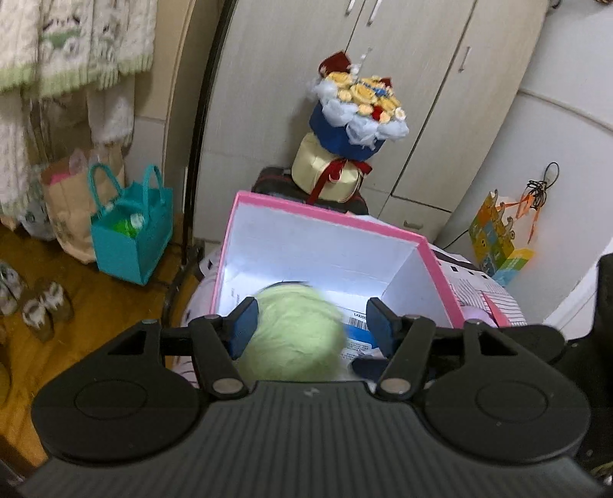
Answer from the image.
Looking at this photo, what's the depth of the bouquet seen at column 353, row 126? Tell me briefly. Answer: Somewhere near 599 mm.
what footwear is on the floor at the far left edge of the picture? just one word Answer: sandals
Between the pink box seen at column 326, row 215 and point column 442, row 73, which is nearer the lens? Tell me briefly. Answer: Closer: the pink box seen at column 326, row 215
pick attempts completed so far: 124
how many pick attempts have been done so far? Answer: 124 pick attempts have been completed so far.
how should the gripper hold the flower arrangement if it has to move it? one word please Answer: gently
Give the depth of point column 384, row 107 relative to the camera. Tell me briefly. Answer: That's 615 mm.
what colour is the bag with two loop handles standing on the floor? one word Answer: teal
